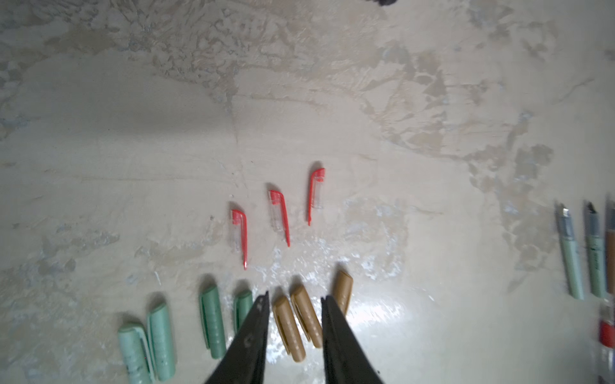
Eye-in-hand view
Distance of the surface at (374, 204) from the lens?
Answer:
22.1 cm
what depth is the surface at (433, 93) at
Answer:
22.9 cm
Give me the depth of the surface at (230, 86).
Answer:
18.9 cm
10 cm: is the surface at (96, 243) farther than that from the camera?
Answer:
Yep
